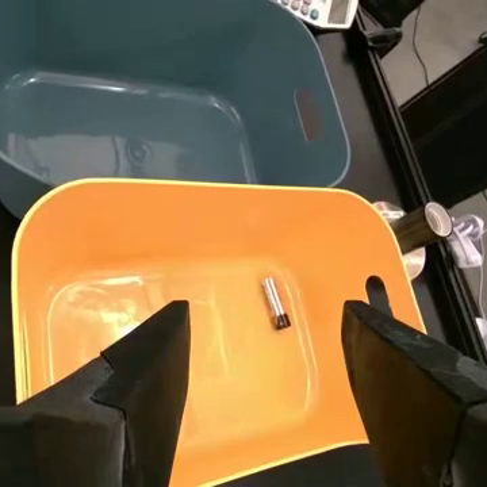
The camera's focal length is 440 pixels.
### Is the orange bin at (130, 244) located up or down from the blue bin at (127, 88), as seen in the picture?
Down.

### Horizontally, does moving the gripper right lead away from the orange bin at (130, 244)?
Yes.

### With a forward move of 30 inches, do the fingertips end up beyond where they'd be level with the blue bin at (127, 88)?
Yes.

